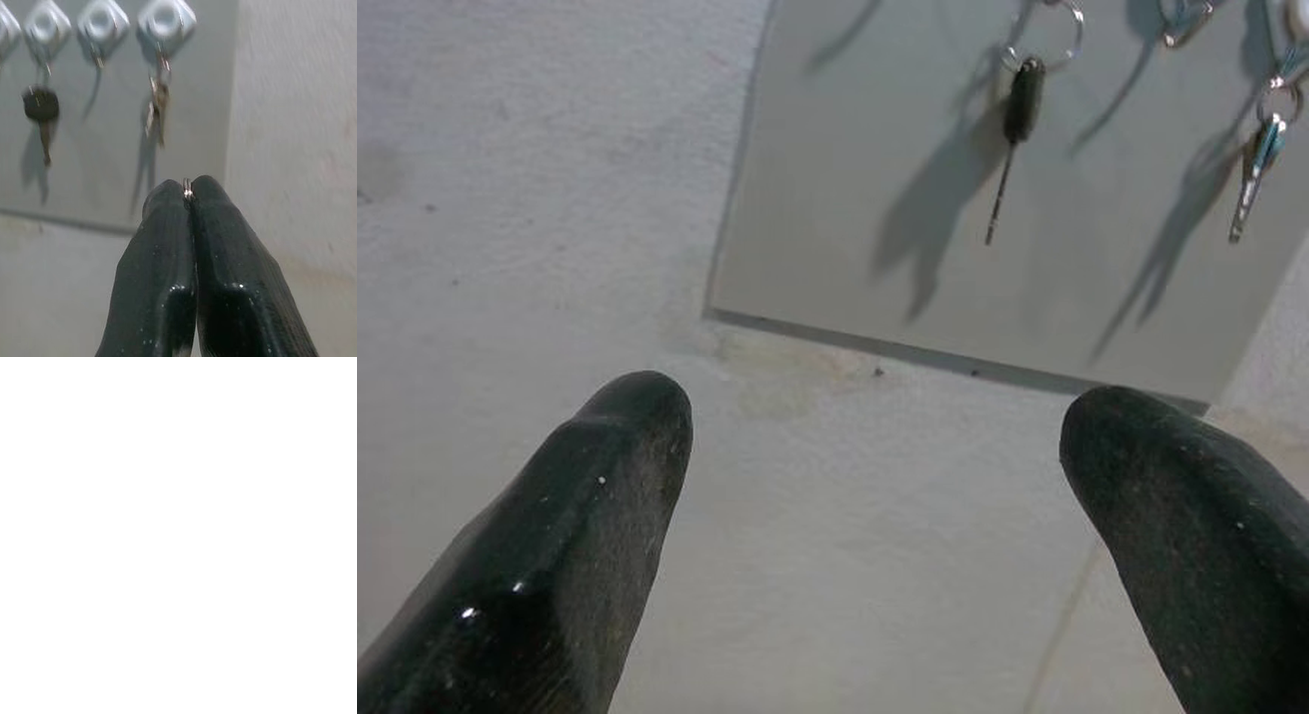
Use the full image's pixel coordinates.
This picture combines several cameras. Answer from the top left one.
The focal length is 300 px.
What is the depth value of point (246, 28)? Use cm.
It's roughly 26.5 centimetres from the lens.
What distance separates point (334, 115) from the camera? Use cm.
Maybe 26.4 centimetres.
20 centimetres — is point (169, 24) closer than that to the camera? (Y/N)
N.
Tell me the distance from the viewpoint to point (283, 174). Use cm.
28.1 centimetres.
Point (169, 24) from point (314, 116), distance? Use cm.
Around 15.4 centimetres, point to point.
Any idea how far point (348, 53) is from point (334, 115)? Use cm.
It's about 5.1 centimetres.
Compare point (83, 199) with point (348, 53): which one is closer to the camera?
Point (348, 53) is closest.
